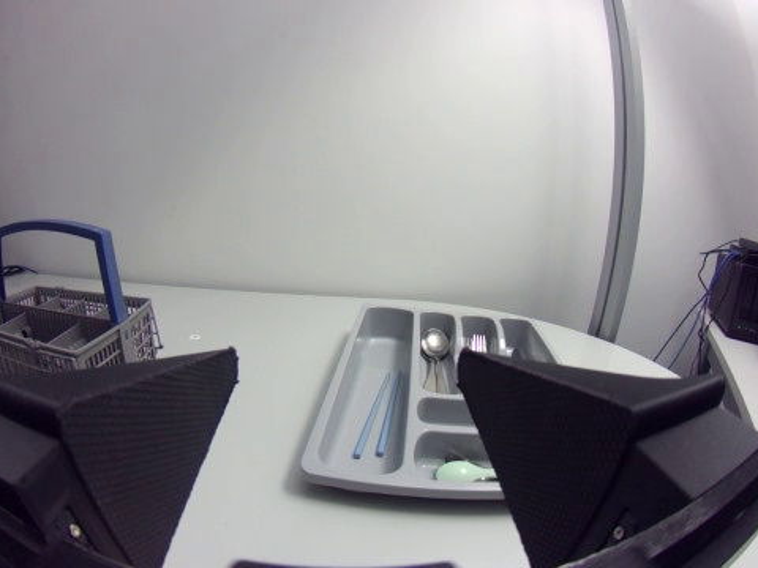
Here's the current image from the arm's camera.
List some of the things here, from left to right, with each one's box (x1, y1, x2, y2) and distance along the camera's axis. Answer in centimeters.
- gray cutlery tray: [300, 306, 554, 500]; 30.1 cm
- metal spoon: [422, 328, 450, 393]; 52.9 cm
- light green spoon: [436, 461, 497, 483]; 26.7 cm

